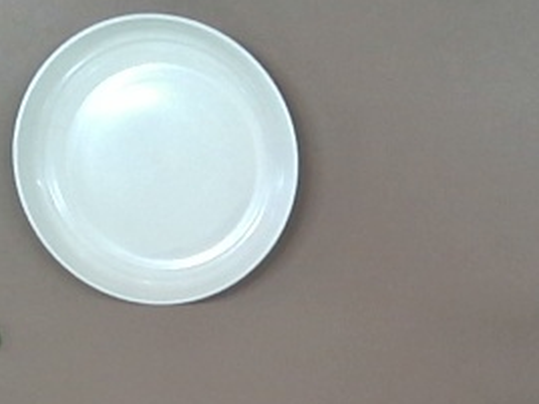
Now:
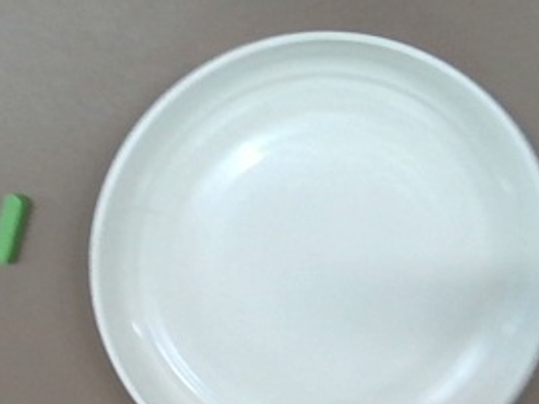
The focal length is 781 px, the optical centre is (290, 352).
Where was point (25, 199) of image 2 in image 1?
out of view
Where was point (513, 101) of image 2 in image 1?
[273, 57]
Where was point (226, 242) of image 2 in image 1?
[100, 145]
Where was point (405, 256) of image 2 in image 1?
[211, 154]
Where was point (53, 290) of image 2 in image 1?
out of view
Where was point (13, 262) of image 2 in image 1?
out of view
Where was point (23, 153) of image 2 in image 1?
out of view
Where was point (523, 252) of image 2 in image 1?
[280, 149]
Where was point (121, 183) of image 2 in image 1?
[31, 106]
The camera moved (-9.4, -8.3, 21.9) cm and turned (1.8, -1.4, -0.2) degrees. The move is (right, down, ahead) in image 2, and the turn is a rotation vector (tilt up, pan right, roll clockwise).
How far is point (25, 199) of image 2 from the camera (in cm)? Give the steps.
Match in image 1: out of view, so can't triangulate
Depth by eye: about 34.7 cm
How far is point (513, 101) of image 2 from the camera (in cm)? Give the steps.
Match in image 1: (273, 57)
Lens distortion: small
With the camera's turn undone = (273, 57) rotated by (-1.8, 1.4, 0.2) degrees = (293, 85)
Disparity in x = 293 - 513 = -220 px
Pixels from centre = 293 - 290 = 3 px
Depth = (focal length * move right - pixels from centre * move ahead) / disparity = (781 * (-9.4) - 3 * 21.9) / (-220) = (-7341.4 - 65.7) / (-220) = -7407.1 / (-220) = 33.7 cm
